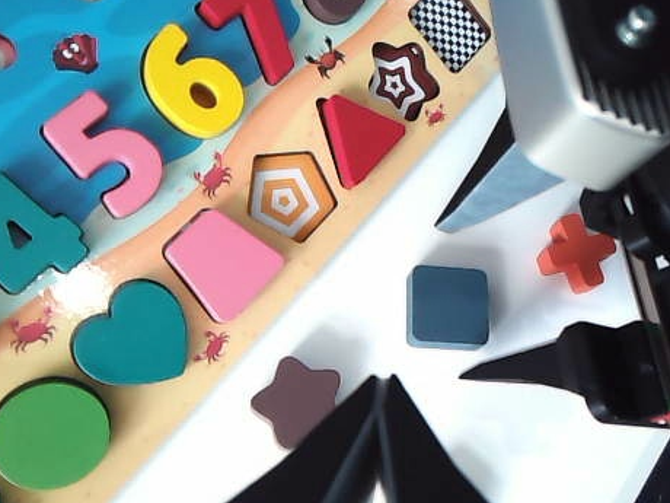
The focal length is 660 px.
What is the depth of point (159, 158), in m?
0.229
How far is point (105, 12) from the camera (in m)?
0.231
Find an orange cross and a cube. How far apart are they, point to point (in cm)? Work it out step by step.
Orange cross: pixel (576, 251), depth ≈ 28.8 cm
Cube: pixel (449, 308), depth ≈ 26.6 cm
Gap across the image ≈ 6.1 cm
Depth gap = 28.8 - 26.6 = 2.2 cm
Straight-line distance = √(gap across the image² + depth gap²) = √(6.1² + 2.2²) = 6.5 cm
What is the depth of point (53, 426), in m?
0.210
